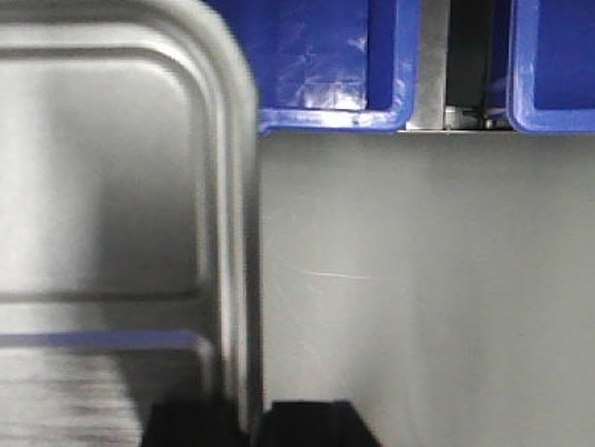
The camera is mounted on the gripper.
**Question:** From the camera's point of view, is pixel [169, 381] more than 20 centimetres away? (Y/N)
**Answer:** N

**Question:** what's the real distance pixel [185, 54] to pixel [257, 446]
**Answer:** 6.0 centimetres

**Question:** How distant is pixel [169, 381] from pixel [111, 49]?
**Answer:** 5.5 centimetres

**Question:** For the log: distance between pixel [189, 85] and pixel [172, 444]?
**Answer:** 5.5 centimetres

